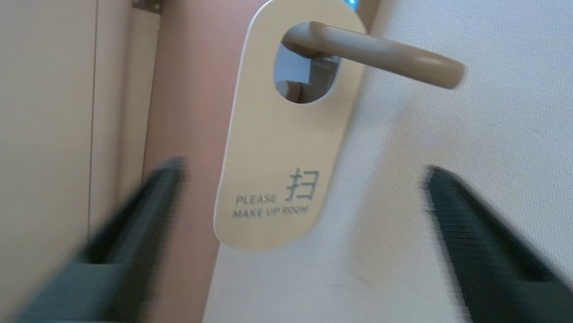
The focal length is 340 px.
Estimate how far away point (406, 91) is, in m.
0.237
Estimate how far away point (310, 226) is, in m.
0.310
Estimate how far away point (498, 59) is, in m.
0.197
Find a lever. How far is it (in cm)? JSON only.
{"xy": [381, 54], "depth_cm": 18.1}
